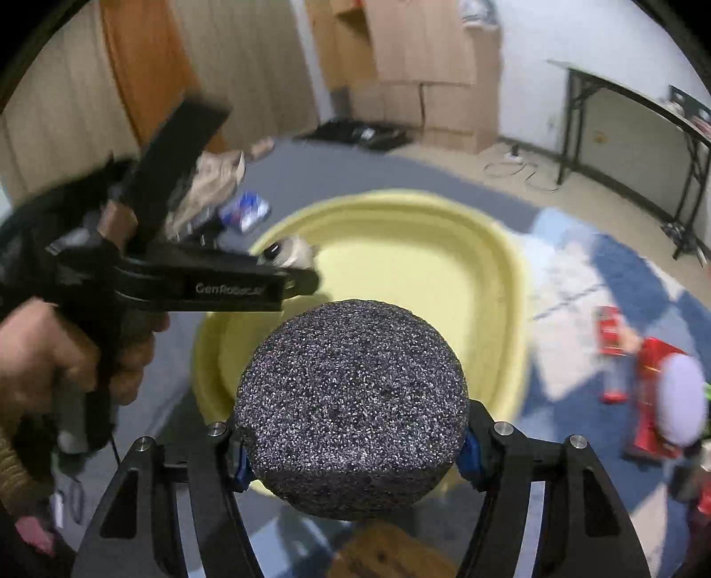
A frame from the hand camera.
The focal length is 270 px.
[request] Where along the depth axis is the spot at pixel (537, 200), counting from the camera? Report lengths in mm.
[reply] 1140 mm.
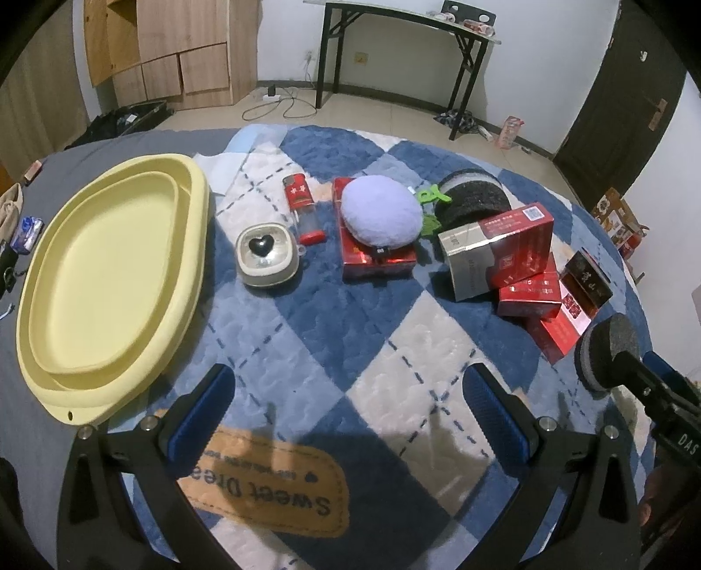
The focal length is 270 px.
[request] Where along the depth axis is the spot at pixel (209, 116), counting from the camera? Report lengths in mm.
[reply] 1247 mm.
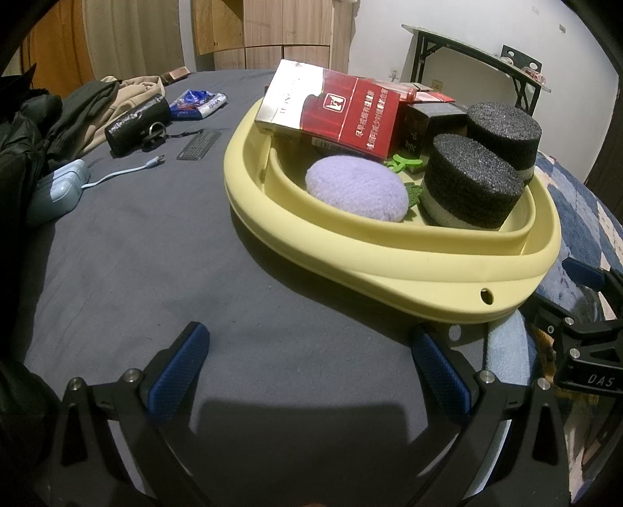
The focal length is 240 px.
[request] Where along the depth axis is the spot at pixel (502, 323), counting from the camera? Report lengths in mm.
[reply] 102 mm.
